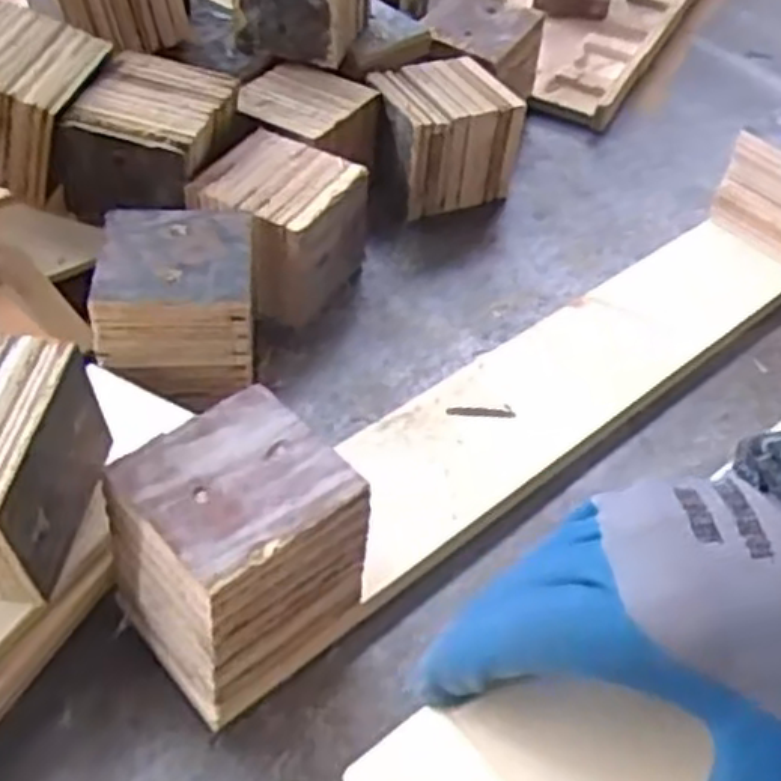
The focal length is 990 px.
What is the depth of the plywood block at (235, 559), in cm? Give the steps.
Endpoints: (158, 436), (321, 649)
Actual size ≈ 11.7 cm
Size in pixels = sqrt((321 - 158)^2 + (649 - 436)^2) = 268 px
Distance = focal length * actual size / size in pixels = 990 * 11.7 / 268 = 43.2 cm
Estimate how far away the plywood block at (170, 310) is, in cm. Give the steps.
Endpoints: (193, 209), (193, 411)
Actual size ≈ 11.4 cm
Size in pixels = 411 - 209 = 202 px
Distance = focal length * actual size / size in pixels = 990 * 11.4 / 202 = 55.9 cm
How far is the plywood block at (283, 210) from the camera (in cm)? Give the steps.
Endpoints: (234, 146), (345, 284)
Actual size ≈ 11.4 cm
Size in pixels = sqrt((345 - 234)^2 + (284 - 146)^2) = 177 px
Distance = focal length * actual size / size in pixels = 990 * 11.4 / 177 = 63.8 cm
